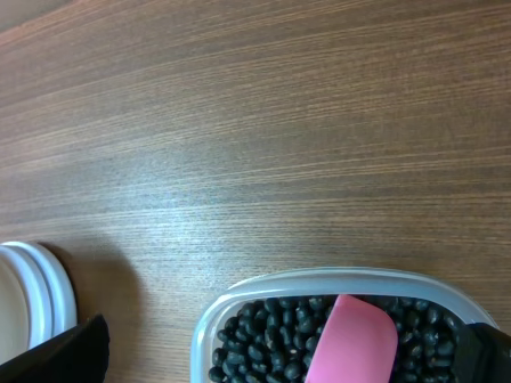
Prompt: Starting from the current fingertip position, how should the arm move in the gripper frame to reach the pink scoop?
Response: Roughly 2.7 cm right, 6.8 cm down and 4.8 cm forward.

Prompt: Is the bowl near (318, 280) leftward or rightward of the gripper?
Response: Right!

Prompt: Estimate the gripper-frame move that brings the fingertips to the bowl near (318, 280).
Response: The fingertips will meet the bowl near (318, 280) after a gripper-frame move of 1.5 cm right, 4.2 cm down and 8.3 cm forward.

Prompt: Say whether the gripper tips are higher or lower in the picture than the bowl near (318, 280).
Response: The gripper tips are lower in the picture.

